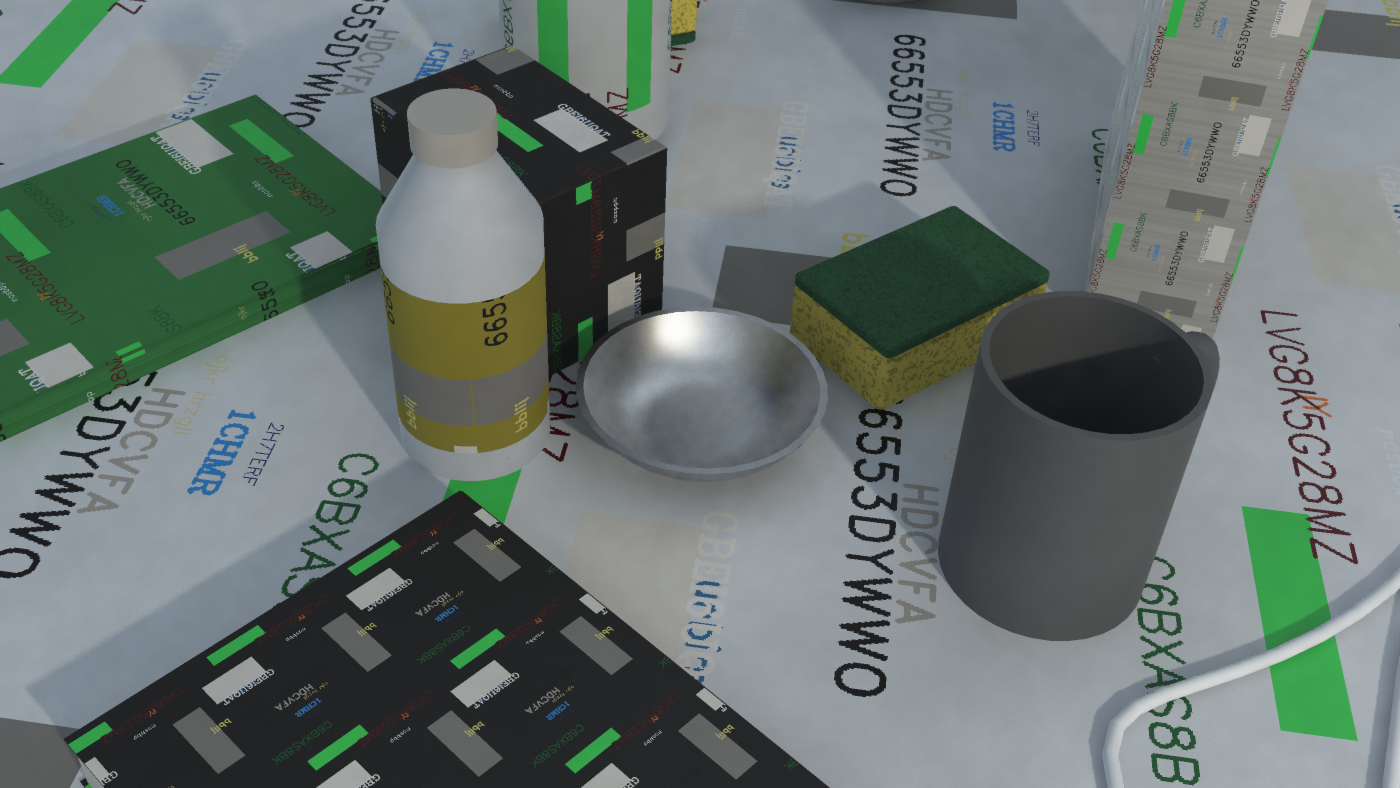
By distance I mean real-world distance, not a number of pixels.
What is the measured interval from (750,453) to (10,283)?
32.4cm

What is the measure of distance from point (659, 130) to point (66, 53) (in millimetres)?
327

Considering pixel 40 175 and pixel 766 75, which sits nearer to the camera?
pixel 40 175

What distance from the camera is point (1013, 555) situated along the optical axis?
20.82 inches

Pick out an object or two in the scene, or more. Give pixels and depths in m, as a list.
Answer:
- bowl [701,393]: 0.635 m
- bottle [465,295]: 0.537 m

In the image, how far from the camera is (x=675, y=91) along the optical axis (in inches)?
32.33

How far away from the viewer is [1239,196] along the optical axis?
0.625 metres

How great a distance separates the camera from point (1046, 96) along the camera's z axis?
833mm

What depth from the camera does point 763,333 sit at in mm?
637

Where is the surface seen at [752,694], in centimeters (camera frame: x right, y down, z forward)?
(1.8, 10.3, 52.6)

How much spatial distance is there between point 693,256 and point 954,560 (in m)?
0.219

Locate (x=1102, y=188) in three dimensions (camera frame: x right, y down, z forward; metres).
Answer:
(0.193, -0.098, 0.736)

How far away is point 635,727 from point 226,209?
1.136ft

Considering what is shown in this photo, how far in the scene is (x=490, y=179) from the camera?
52.9 centimetres

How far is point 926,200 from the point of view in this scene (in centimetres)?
75.4

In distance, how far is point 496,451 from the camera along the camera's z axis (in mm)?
590

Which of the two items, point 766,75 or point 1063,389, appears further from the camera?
point 766,75

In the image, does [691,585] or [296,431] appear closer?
[691,585]
